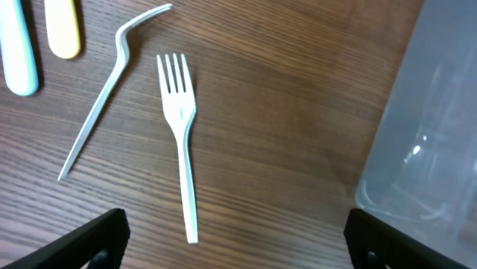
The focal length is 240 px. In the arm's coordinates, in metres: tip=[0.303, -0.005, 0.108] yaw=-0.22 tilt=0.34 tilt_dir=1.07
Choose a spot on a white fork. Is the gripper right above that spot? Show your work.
White fork: at (177, 96)
Spot straight below the gripper: (224, 155)
Gap right in the picture ~ -0.039 m
Gap up in the picture ~ 0.051 m
Picture right, in the arm's axes = (cos(yaw), sin(yaw)) = (cos(-0.22), sin(-0.22)) = (0.976, -0.218)
Picture up, in the arm's axes = (-sin(yaw), cos(yaw)) = (0.218, 0.976)
Move = gap right * picture right + gap up * picture up = -0.039 * (0.976, -0.218) + 0.051 * (0.218, 0.976) = (-0.027, 0.058) m
New position = tip + move = (0.303, -0.005) + (-0.027, 0.058) = (0.276, 0.053) m
Distance to move = sqrt((-0.027)**2 + 0.058**2) = 0.064 m
Lined up (within 0.02 m)? 0.064 >= 0.02, so no
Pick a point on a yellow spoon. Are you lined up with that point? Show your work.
Yellow spoon: at (60, 11)
Spot straight below the gripper: (224, 155)
Gap right in the picture ~ -0.123 m
Gap up in the picture ~ 0.112 m
Picture right, in the arm's axes = (cos(yaw), sin(yaw)) = (cos(-0.22), sin(-0.22)) = (0.976, -0.218)
Picture up, in the arm's axes = (-sin(yaw), cos(yaw)) = (0.218, 0.976)
Move = gap right * picture right + gap up * picture up = -0.123 * (0.976, -0.218) + 0.112 * (0.218, 0.976) = (-0.096, 0.136) m
New position = tip + move = (0.303, -0.005) + (-0.096, 0.136) = (0.207, 0.131) m
Distance to move = sqrt((-0.096)**2 + 0.136**2) = 0.166 m
Lined up (within 0.02 m)? 0.166 >= 0.02, so no
